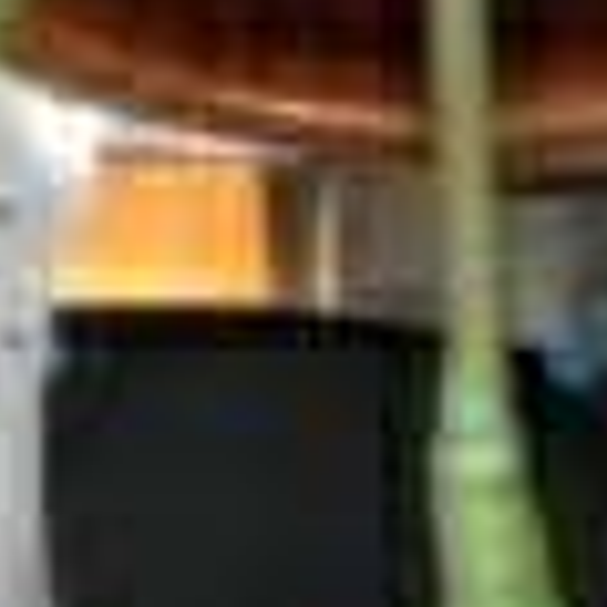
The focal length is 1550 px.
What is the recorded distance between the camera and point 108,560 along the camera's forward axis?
1.083 metres

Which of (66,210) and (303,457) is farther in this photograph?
(303,457)

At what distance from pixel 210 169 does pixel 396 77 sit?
2.236m

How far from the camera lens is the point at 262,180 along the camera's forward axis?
235.5 centimetres

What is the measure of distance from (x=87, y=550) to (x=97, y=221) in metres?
1.287

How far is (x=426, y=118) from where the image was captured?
0.398 ft

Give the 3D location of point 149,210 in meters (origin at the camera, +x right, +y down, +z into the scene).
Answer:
(-0.233, -0.140, 2.341)

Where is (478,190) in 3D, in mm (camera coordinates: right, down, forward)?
(13, -8, 116)

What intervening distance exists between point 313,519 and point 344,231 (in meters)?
1.221

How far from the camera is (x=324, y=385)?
1152mm

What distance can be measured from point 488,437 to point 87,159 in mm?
368

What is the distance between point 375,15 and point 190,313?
3.550ft

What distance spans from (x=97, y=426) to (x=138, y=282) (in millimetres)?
1197

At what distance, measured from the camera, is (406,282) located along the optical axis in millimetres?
2228

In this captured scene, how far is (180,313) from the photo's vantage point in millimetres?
1201

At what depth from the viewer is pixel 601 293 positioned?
2135 millimetres

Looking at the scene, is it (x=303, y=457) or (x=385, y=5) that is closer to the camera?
(x=385, y=5)

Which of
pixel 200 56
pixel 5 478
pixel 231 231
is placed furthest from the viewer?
pixel 231 231

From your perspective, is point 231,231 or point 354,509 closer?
point 354,509

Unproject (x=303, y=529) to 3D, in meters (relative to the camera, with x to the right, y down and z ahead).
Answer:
(0.000, 0.159, 1.092)

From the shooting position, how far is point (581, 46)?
121 millimetres

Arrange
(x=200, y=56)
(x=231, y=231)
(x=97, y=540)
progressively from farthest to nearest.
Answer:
1. (x=231, y=231)
2. (x=97, y=540)
3. (x=200, y=56)

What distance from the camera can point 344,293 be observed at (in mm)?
2268
